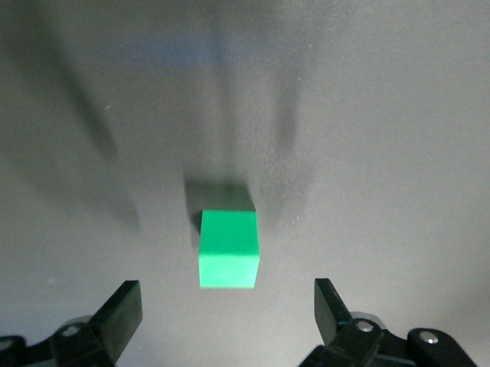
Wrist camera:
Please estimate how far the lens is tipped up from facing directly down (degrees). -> 42
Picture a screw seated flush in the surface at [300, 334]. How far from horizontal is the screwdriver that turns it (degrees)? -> 90
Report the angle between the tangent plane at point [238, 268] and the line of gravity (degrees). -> 85
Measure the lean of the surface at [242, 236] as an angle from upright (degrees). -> 3
